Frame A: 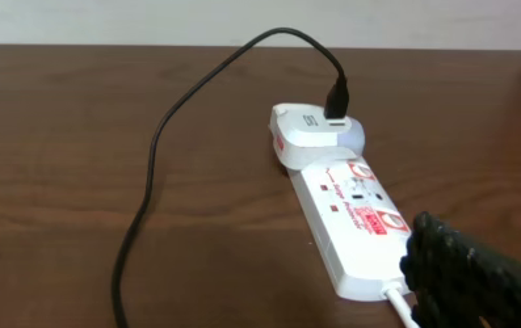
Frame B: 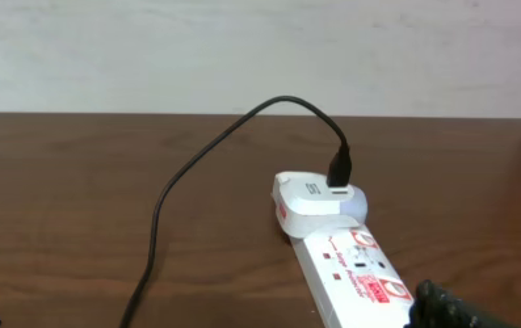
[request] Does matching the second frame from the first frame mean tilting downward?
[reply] No.
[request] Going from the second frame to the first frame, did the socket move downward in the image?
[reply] No.
